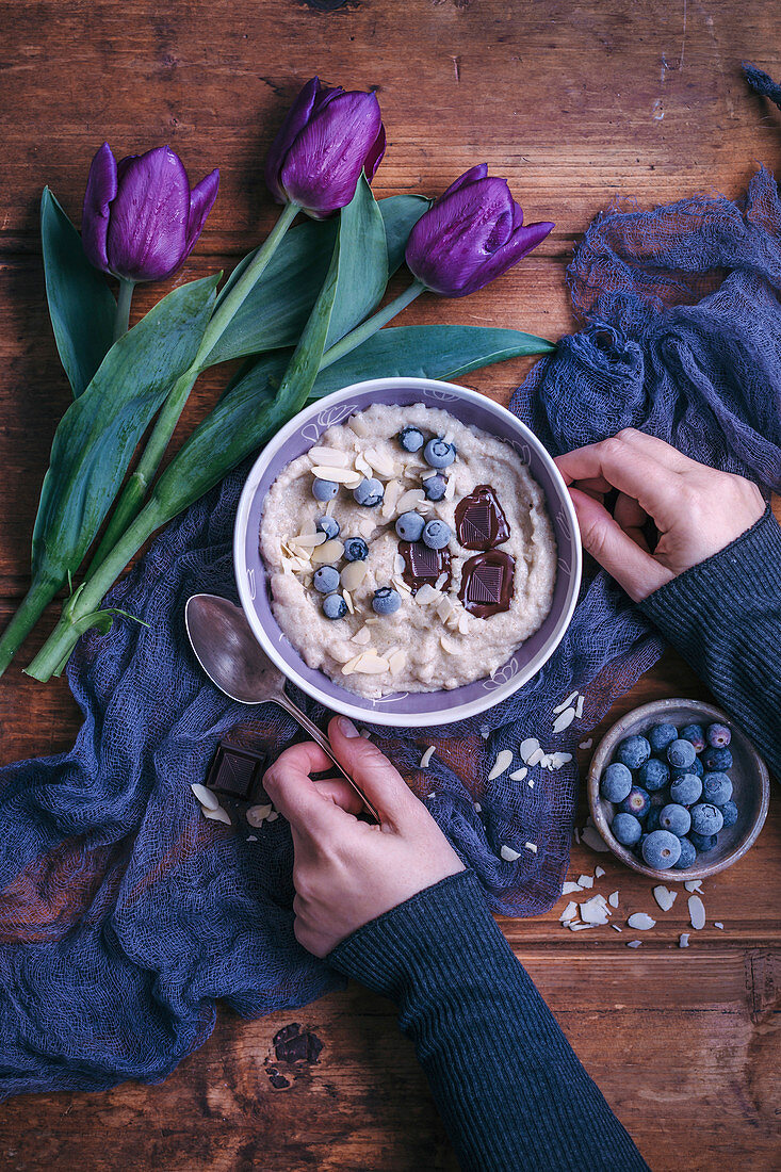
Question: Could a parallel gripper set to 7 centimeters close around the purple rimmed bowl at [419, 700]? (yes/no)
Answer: No

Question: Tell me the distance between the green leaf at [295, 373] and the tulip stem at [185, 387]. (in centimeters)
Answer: 4.8 centimeters

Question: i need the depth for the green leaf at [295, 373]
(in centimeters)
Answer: 42.3 centimeters

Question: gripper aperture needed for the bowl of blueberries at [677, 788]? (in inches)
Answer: 3.2 inches

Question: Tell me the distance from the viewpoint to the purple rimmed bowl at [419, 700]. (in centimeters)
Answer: 43.7 centimeters

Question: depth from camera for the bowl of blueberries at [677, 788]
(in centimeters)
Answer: 45.2 centimeters

